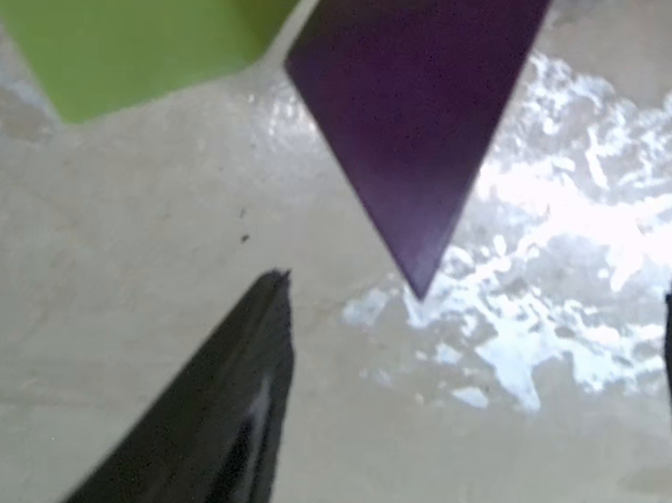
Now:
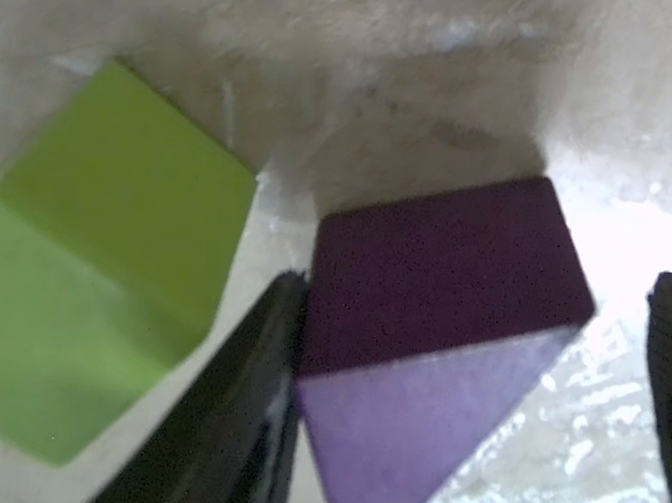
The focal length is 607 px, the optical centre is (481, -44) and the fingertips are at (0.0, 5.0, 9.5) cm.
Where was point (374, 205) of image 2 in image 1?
out of view
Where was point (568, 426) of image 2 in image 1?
[618, 234]
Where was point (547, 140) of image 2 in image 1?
out of view
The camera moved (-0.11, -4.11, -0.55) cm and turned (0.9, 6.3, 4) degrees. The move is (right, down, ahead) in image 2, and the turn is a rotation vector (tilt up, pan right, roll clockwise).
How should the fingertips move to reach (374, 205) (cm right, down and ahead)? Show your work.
In image 1: out of view, so can't triangulate
Estimated depth ≈ 10.6 cm
Right of the camera ≈ -1.9 cm
Down from the camera ≈ 4.1 cm
From the fingertips = (right, down, depth) − fingertips = (-1.9, 4.1, 10.6) − (0.0, 5.0, 9.5) = (-1.9, -0.9, 1.1) cm
Between the fingers? maybe
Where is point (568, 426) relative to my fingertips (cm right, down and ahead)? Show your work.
In image 1: (618, 234)
Lens distortion: small
Corrected for the turn = (618, 234) rotated by (-0.9, -6.3, -4) degrees = (569, 232)
Shift in y = 232 − 426 = -194 px
Pixels from centre = 232 − (-44) = 276 px
Depth = (focal length × move down − pixels from centre × move ahead) / shift = (607 × (-4.11) − 276 × (-0.55)) / (-194) = (-2494.77 − (-151.8)) / (-194) = -2342.97 / (-194) = 12.1 cm
Right of the camera ≈ 1.8 cm
Down from the camera ≈ 8.8 cm
From the fingertips = (right, down, depth) − fingertips = (1.8, 8.8, 12.1) − (0.0, 5.0, 9.5) = (1.8, 3.8, 2.6) cm
Between the fingers? no
